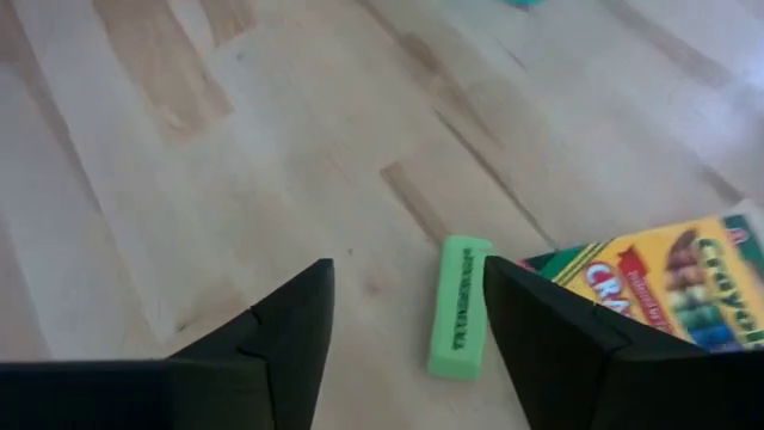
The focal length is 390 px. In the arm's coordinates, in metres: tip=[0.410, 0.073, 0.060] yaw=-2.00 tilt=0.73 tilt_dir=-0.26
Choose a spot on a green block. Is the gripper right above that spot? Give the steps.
Green block: pixel (457, 307)
Where the gripper would land: (426, 309)
Gap right in the picture ≈ 0.013 m
Gap up in the picture ≈ 0.000 m
Picture right, in the arm's axes = (cos(yaw), sin(yaw)) = (cos(-2.00), sin(-2.00)) = (-0.416, -0.909)
Picture up, in the arm's axes = (-sin(yaw), cos(yaw)) = (0.909, -0.416)
Move = gap right × picture right + gap up × picture up = 0.013 × (-0.416, -0.909) + 0.000 × (0.909, -0.416) = (-0.005, -0.012) m
Target = tip + move = (0.410, 0.073) + (-0.005, -0.012) = (0.405, 0.061) m
Length of the move = √((-0.005)² + (-0.012)²) = 0.013 m
Lined up (within 0.02 m)? 0.013 < 0.02, so yes
